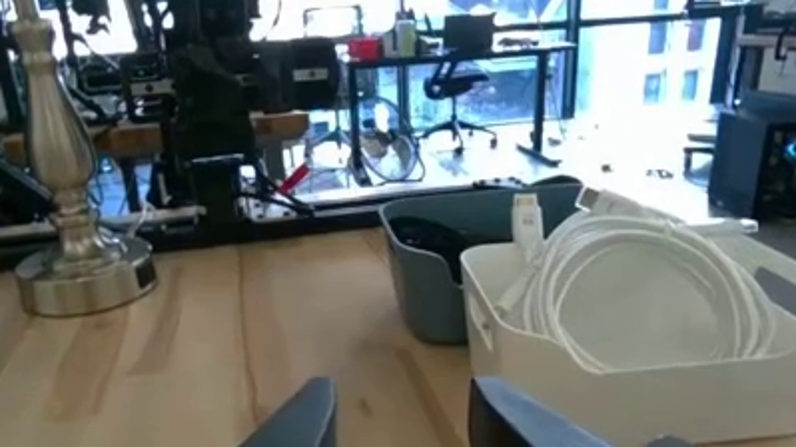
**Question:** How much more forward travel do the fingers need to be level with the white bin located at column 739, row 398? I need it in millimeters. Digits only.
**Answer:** 206

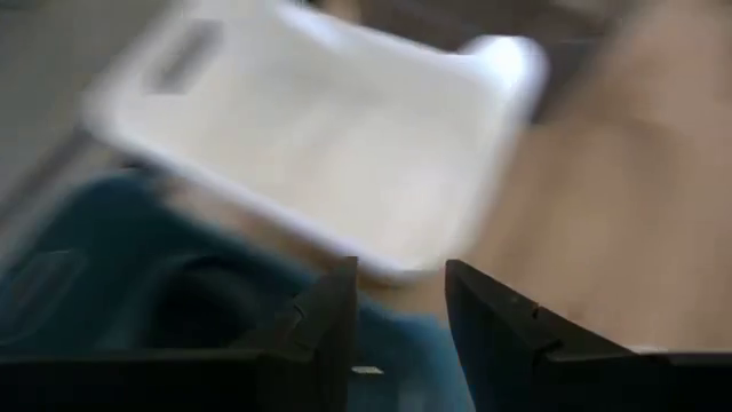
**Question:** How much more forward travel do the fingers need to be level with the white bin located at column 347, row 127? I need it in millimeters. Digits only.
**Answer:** 176

